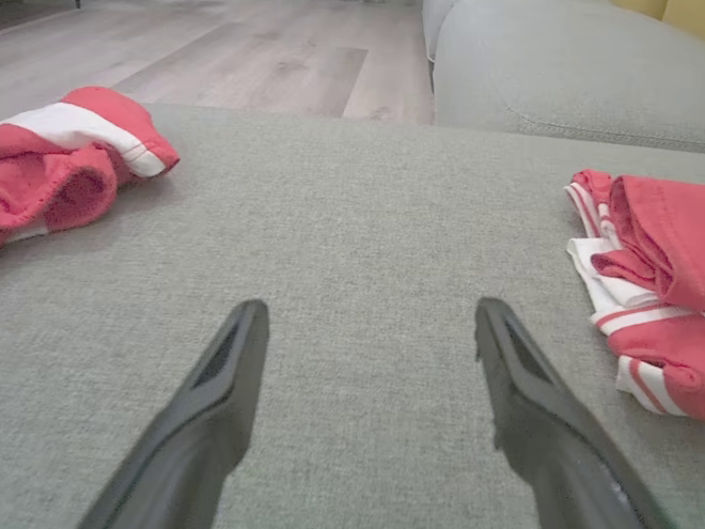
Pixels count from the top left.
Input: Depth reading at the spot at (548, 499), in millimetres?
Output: 73 millimeters
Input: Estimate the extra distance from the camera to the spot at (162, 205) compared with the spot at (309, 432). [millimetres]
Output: 111 millimeters
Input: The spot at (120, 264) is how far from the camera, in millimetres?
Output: 244 millimeters
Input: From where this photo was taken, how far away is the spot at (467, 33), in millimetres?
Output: 1080 millimeters
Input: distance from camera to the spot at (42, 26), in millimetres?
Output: 2248 millimeters
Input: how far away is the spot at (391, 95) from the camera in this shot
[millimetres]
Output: 1753 millimeters
